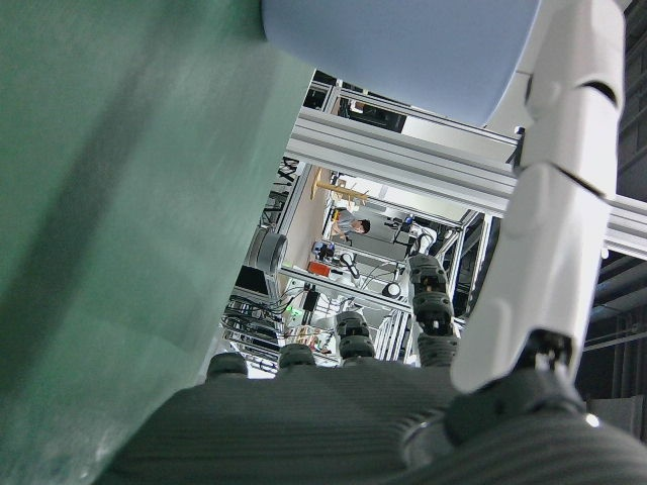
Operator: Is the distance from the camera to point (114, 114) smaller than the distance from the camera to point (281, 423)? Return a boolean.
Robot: False
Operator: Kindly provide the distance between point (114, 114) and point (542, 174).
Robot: 0.094m.
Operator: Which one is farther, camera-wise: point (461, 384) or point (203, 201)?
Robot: Point (203, 201).
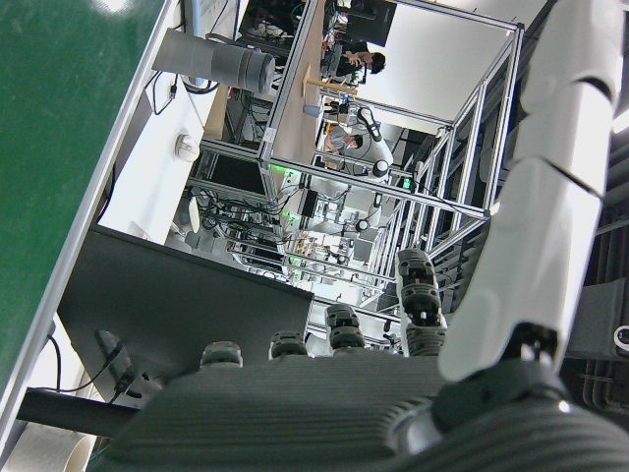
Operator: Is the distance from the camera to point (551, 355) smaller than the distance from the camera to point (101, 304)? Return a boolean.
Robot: True
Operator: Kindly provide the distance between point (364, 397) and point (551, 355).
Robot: 0.036m.
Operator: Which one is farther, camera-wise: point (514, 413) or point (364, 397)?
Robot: Point (364, 397).
